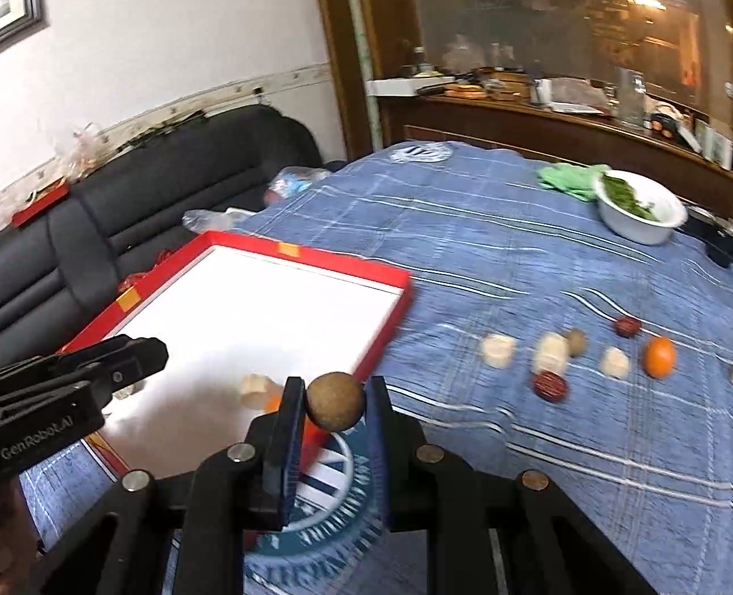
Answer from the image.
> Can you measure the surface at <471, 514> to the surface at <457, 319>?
0.220 metres
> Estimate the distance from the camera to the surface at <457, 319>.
0.269 metres
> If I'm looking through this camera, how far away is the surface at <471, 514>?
0.056 metres
